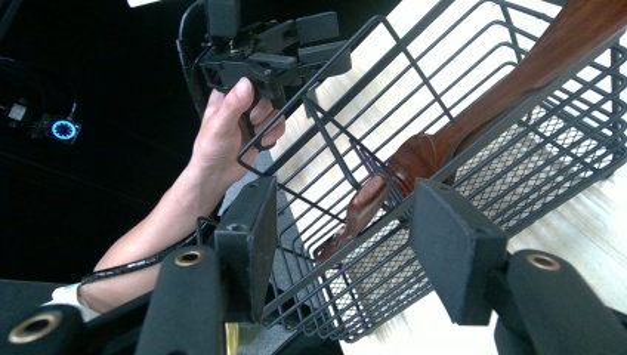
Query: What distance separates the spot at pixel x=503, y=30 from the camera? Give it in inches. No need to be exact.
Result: Around 11 inches
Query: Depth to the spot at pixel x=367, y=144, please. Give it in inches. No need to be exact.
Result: Around 13 inches
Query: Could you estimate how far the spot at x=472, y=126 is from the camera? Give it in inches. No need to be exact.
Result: Around 6 inches
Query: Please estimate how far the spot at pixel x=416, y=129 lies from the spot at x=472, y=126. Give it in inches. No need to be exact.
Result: Around 6 inches
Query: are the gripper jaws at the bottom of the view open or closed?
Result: the gripper is open, with a gap between its two jaws.
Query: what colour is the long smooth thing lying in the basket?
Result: reddish brown
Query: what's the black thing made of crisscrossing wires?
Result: a wire basket
